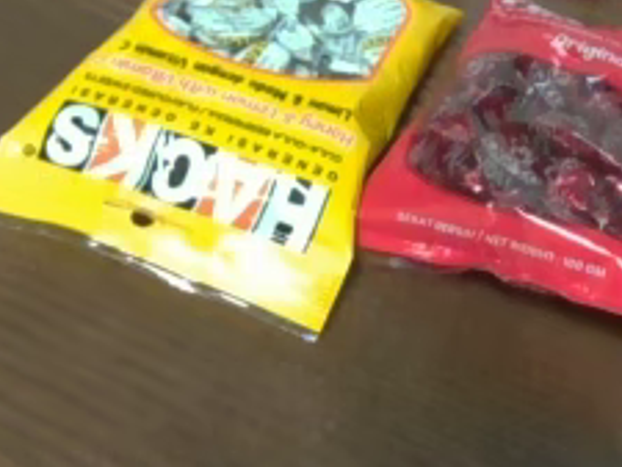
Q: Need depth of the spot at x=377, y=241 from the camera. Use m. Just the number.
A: 0.275
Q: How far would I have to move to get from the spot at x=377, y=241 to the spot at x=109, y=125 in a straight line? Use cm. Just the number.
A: 8.9
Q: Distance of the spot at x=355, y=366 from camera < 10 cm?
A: No.
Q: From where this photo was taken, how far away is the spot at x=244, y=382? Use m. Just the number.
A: 0.250
